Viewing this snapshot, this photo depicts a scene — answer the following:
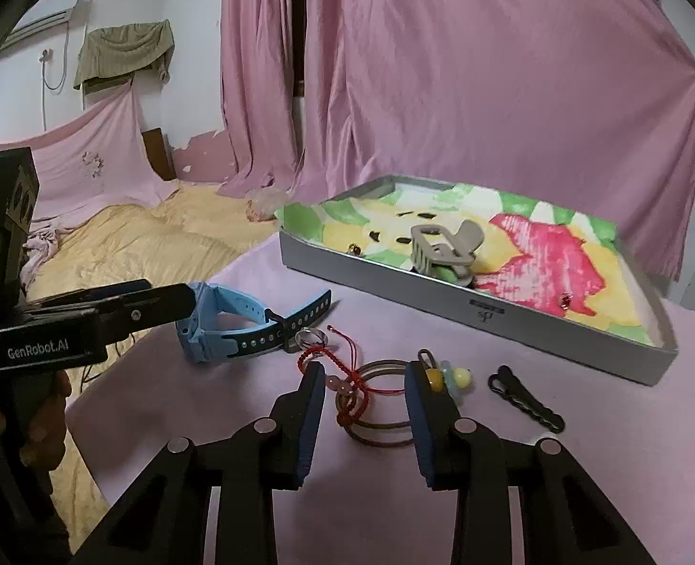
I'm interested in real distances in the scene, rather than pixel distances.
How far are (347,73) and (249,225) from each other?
0.712m

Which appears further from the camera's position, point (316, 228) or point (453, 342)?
point (316, 228)

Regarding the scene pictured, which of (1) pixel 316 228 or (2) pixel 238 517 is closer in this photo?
(2) pixel 238 517

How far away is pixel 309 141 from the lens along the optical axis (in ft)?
3.488

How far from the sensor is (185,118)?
1.682 metres

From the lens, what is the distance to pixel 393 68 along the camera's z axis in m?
0.793

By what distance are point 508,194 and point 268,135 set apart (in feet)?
4.513

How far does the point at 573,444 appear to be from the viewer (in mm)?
107

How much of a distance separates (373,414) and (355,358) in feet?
0.129

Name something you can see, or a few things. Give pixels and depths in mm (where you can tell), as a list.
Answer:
- grey tray [407,293]: 201 mm
- ring [311,338]
- small earring [567,300]: 198 mm
- yellow bead tie [450,376]
- black clip [526,398]: 134 mm
- red string bracelet [349,388]

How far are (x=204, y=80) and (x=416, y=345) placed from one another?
2071mm

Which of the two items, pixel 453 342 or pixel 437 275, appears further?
pixel 437 275

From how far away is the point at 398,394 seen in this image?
0.150 m

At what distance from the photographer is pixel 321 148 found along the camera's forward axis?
1023mm

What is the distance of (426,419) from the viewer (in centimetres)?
7.8

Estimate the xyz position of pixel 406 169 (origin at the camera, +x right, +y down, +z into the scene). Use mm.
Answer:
(192, -378, 921)

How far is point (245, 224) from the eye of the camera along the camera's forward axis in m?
1.186

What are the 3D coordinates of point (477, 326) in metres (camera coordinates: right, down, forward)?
(0.087, 0.029, 0.183)
